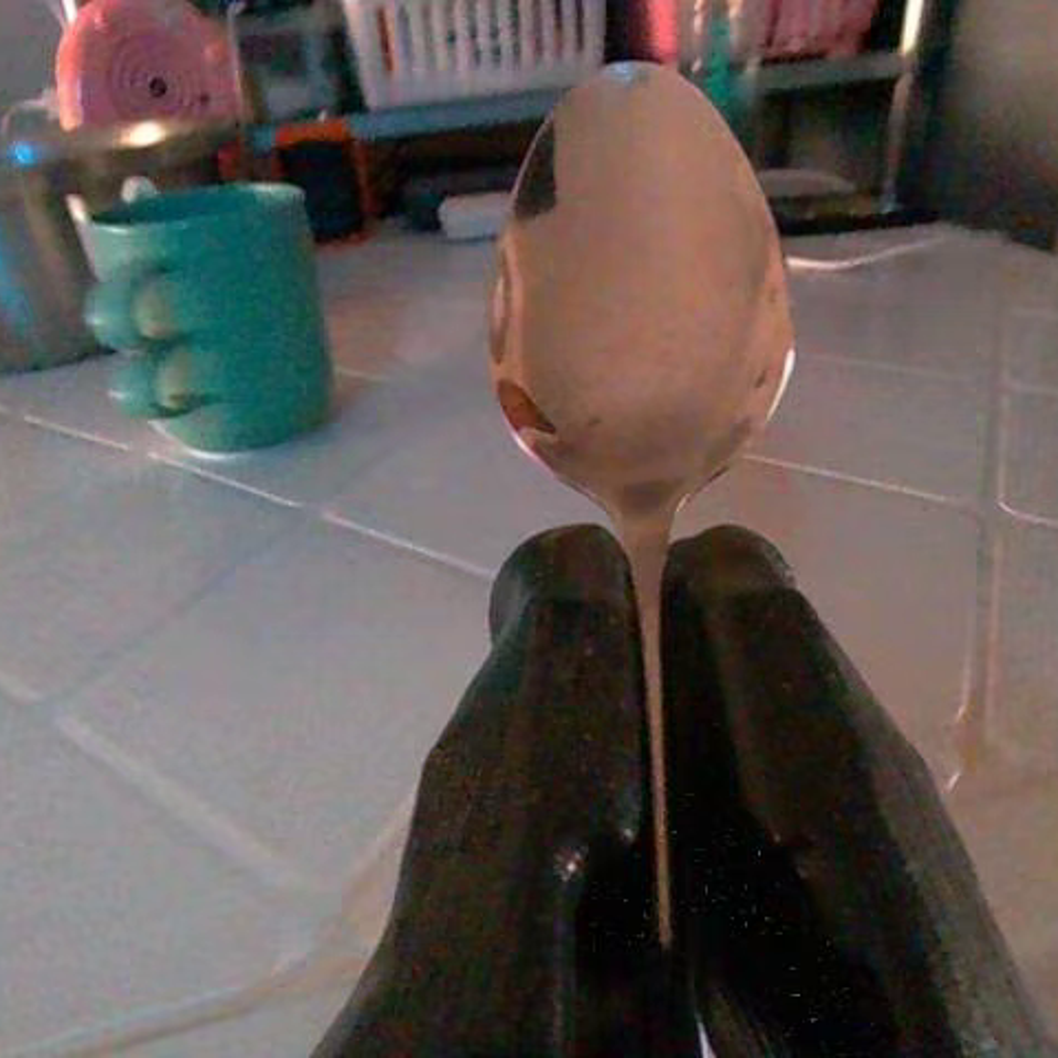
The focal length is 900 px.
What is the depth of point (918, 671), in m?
0.213
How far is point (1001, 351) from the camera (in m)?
0.382
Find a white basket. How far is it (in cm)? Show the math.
Location: (424, 49)
Edges: (355, 55), (600, 55)
Apparent span = 600 - 355 = 245 px
Actual span: about 19.8 cm
Depth = focal length * actual span / apparent span = 900 * 19.8 / 245 = 72.7 cm
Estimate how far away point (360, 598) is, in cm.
25.1
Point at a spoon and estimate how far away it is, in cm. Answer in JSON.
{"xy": [638, 314], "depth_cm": 11.5}
